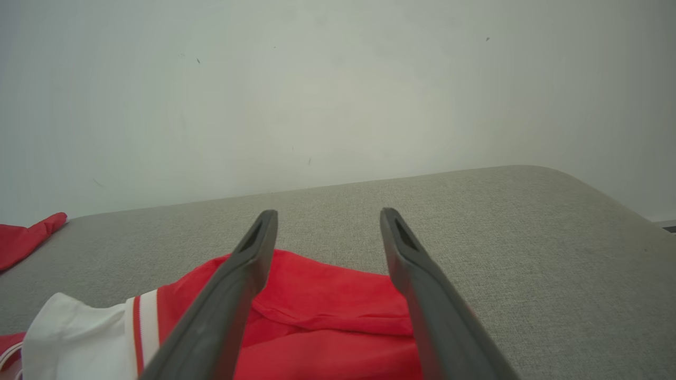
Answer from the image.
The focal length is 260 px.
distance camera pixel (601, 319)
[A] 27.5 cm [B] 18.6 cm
B
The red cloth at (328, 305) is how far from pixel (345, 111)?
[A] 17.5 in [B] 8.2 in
A
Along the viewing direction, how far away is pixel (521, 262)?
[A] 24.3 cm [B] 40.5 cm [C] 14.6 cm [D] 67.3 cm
A
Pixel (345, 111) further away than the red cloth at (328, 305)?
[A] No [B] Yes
B
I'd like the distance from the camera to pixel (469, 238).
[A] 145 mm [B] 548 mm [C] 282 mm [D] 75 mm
C
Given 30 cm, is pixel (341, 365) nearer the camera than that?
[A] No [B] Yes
B
